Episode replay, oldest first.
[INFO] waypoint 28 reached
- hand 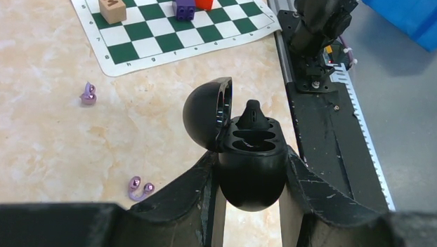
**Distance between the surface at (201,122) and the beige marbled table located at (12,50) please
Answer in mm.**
It comes to 433 millimetres.

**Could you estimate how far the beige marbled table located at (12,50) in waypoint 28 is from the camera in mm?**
About 444 millimetres.

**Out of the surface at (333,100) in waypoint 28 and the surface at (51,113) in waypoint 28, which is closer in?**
It looks like the surface at (51,113) in waypoint 28 is nearer.

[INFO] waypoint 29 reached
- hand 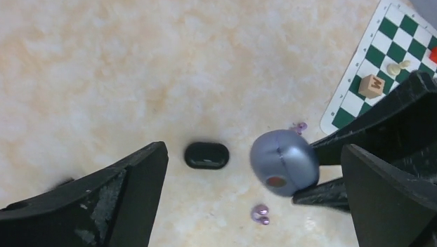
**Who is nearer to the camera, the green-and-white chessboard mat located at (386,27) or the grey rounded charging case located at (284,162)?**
Should be the grey rounded charging case.

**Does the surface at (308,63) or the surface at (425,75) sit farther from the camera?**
The surface at (308,63) is the more distant one.

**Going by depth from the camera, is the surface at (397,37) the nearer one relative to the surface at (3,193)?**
No.

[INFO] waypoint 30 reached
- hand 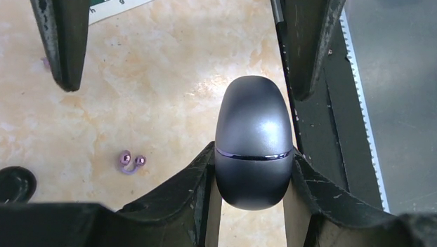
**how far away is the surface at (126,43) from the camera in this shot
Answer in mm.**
I'd estimate 390 millimetres.

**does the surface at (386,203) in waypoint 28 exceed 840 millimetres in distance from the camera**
No.

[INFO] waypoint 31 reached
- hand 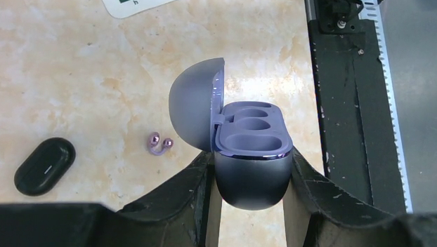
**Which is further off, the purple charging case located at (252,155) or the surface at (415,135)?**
That's the surface at (415,135).

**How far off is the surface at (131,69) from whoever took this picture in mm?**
Around 399 millimetres.

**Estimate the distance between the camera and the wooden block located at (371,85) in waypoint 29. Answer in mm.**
Maybe 496 millimetres.

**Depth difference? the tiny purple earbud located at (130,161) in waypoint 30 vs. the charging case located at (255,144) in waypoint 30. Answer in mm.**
The tiny purple earbud located at (130,161) in waypoint 30 is 269 millimetres farther back.

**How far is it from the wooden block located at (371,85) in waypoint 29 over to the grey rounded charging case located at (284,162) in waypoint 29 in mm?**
Around 372 millimetres, point to point.

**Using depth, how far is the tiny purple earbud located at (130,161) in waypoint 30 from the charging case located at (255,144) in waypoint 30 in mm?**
293 millimetres

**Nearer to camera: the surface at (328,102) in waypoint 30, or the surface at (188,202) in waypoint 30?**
That would be the surface at (188,202) in waypoint 30.

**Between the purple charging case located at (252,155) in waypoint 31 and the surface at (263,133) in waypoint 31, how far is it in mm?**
I'd say 13 millimetres.

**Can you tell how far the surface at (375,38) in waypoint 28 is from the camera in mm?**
Approximately 614 millimetres.

